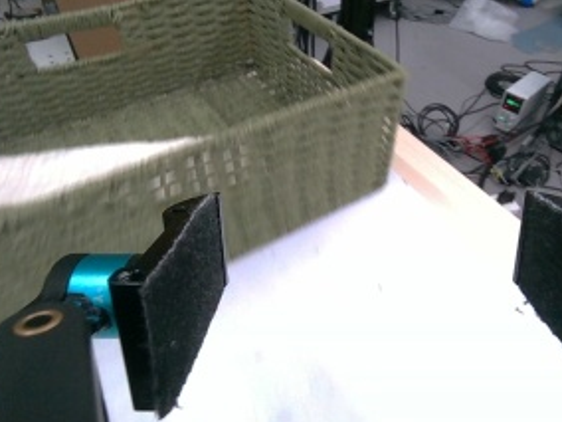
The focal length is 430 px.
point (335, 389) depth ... 0.273 m
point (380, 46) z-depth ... 2.030 m
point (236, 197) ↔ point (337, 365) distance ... 0.132 m
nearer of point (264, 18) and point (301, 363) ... point (301, 363)
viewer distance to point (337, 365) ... 0.283 m
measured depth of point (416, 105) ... 1.670 m
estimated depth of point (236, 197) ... 0.305 m
